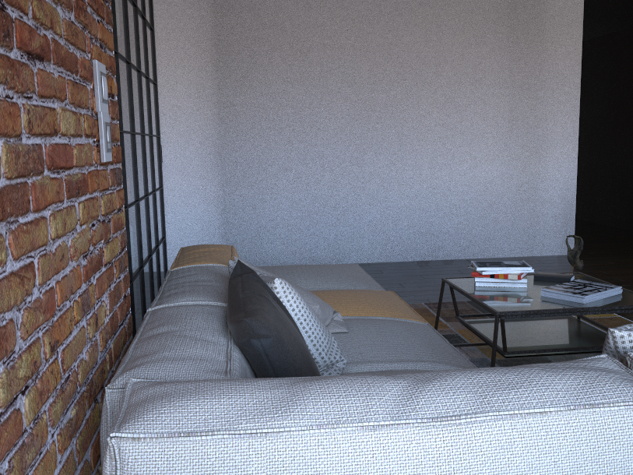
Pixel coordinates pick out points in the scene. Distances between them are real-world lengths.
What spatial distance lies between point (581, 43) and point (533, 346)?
14.3ft

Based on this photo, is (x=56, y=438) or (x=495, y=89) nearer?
(x=56, y=438)

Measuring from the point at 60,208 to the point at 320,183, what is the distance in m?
4.99

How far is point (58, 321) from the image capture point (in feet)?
4.31

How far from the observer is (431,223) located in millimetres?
6503

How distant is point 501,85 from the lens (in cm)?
641

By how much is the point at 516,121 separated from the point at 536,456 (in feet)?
18.6

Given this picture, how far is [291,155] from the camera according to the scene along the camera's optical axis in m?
6.26

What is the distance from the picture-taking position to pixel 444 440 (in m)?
1.19

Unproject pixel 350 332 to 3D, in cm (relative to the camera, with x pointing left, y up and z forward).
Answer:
(-13, -35, 253)

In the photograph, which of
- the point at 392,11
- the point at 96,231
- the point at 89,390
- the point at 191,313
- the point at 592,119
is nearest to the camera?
the point at 89,390

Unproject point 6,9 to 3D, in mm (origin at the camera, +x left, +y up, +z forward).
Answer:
(491, 360, 1108)

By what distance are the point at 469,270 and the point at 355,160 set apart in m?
1.44

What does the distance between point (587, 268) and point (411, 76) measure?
7.56 ft

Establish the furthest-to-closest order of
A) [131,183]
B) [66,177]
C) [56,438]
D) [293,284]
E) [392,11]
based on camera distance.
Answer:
[392,11] > [131,183] > [293,284] > [66,177] > [56,438]

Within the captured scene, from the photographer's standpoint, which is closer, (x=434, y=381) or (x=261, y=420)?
(x=261, y=420)

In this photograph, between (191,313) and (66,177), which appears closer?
(66,177)

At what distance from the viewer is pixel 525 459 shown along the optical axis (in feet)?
3.93

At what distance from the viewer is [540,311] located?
9.39ft

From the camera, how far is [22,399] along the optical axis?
1092mm

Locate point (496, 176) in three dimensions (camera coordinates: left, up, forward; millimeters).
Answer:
(-1696, 575, 6516)

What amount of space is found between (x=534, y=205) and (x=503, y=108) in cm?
97

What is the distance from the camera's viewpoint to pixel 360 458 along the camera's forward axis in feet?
3.84
